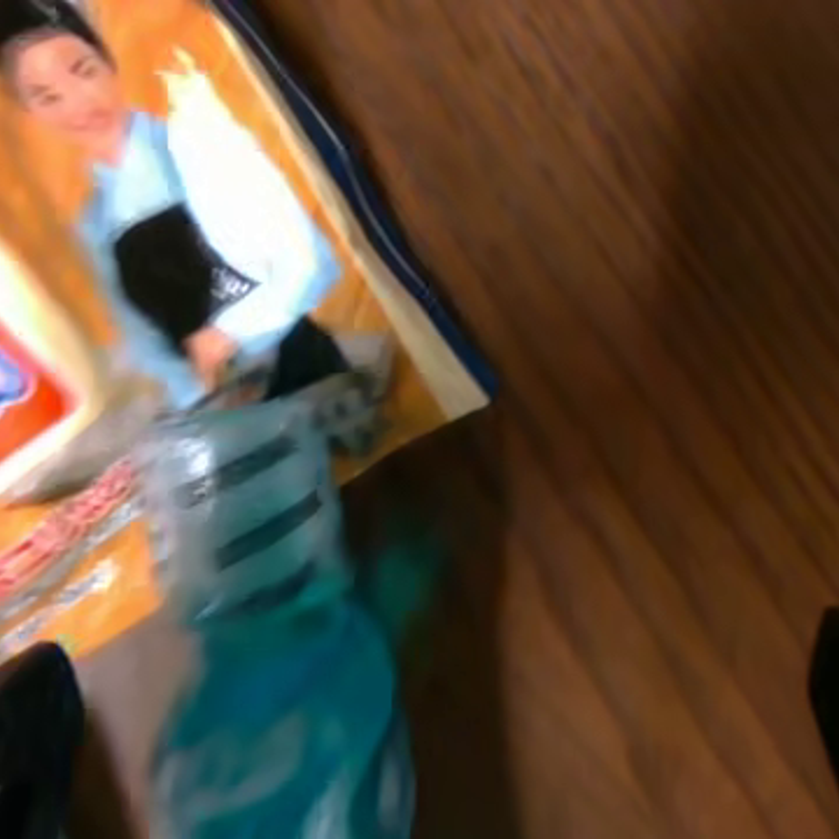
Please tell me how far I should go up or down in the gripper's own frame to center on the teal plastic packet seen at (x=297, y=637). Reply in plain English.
In the gripper's frame, the vertical correction needed to align with the teal plastic packet seen at (x=297, y=637) is 2.0 centimeters down.
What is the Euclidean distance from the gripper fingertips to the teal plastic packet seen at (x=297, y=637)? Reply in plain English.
The straight-line distance between the gripper tips and the teal plastic packet seen at (x=297, y=637) is 4.5 centimeters.
